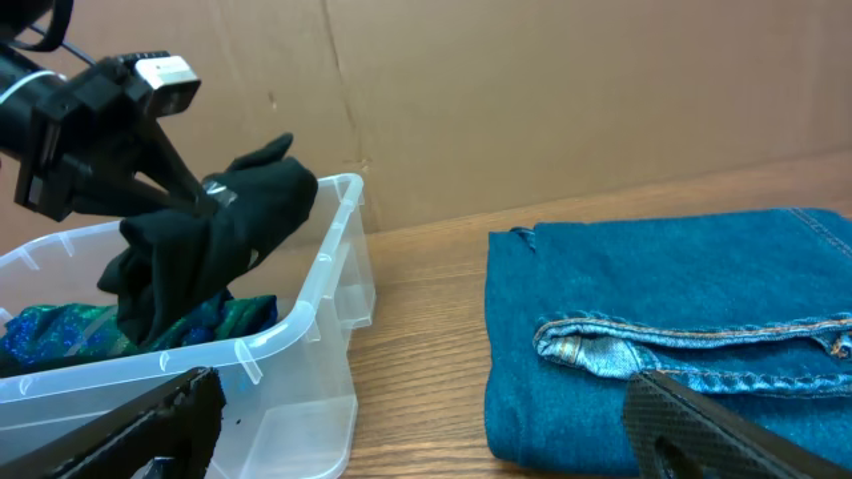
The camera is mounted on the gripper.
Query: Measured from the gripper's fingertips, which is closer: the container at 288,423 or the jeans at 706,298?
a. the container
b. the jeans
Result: a
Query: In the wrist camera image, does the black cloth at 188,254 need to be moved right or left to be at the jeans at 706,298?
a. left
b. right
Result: b
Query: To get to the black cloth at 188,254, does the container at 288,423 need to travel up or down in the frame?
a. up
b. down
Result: a
